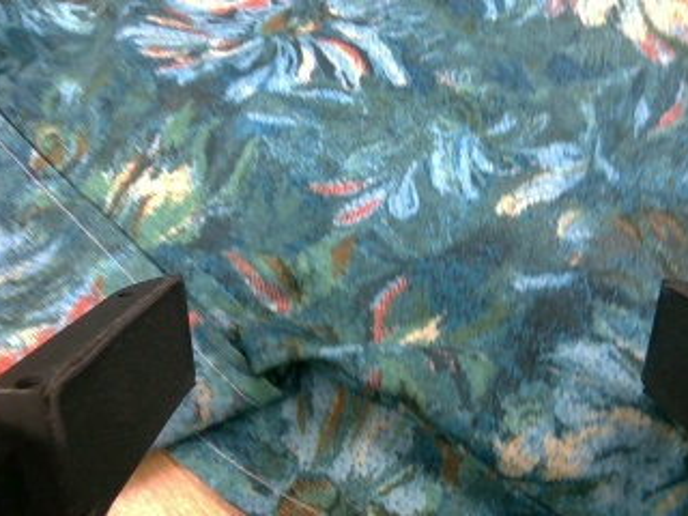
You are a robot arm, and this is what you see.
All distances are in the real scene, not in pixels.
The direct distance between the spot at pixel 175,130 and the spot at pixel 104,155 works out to 2.1 cm.
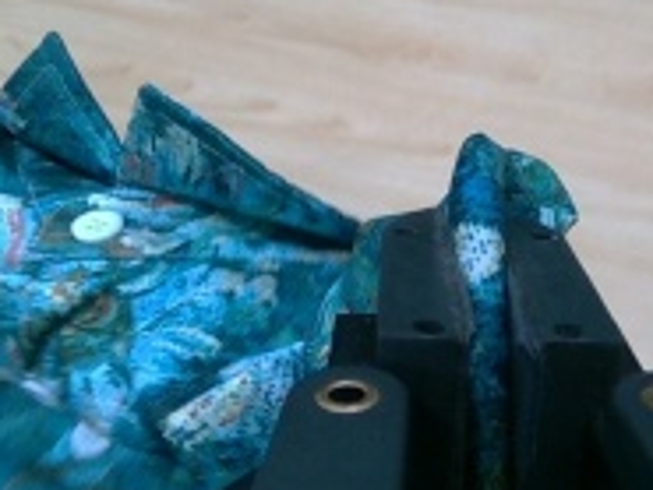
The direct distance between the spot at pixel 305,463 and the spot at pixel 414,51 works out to 30.8 cm.
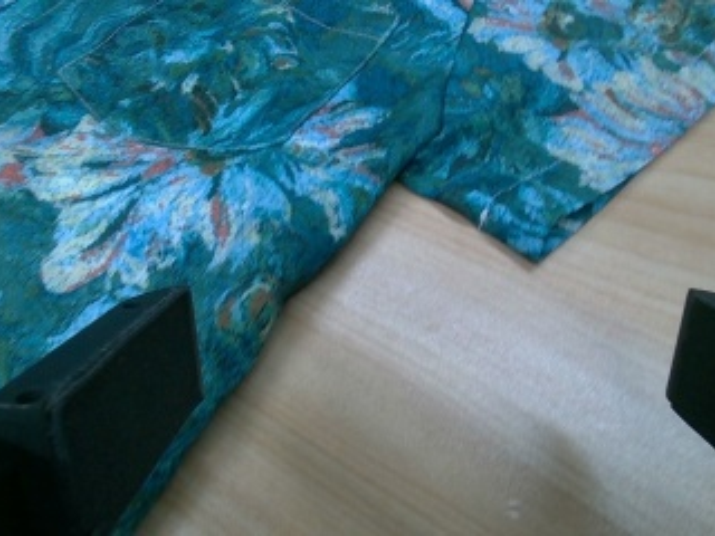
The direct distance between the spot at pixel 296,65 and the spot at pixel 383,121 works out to 4.9 cm.
